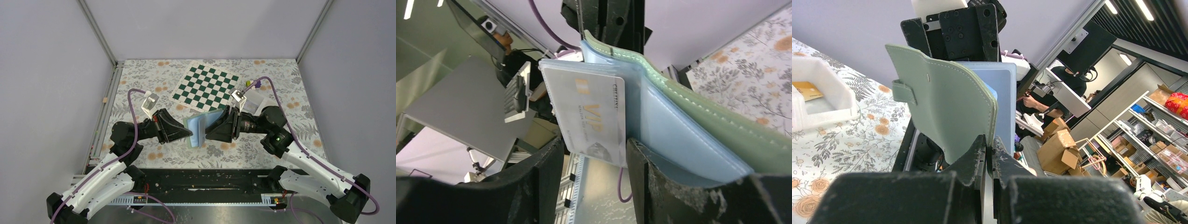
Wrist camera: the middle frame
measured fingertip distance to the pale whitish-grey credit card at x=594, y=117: 0.8 inches.
